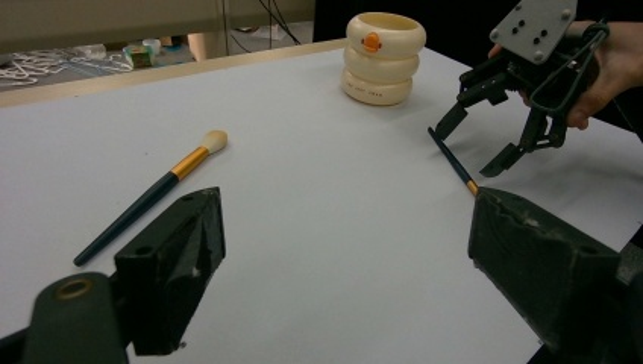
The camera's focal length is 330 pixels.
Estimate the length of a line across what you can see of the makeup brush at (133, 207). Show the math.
Physical size ~ 17.2 cm
Edge pixels: (74, 258), (224, 132)
Size in the image = sqrt((224 - 74)**2 + (258 - 132)**2) = 196 px
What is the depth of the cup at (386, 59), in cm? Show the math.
Physical size ~ 9.7 cm
Edge pixels: (344, 53), (418, 64)
Size in the image = sqrt((418 - 344)**2 + (64 - 53)**2) = 75 px
Depth = focal length * physical size / size in the image = 330 * 9.7 / 75 = 42.7 cm
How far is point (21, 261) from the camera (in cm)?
22.9
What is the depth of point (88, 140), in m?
0.340
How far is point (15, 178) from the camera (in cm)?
28.9
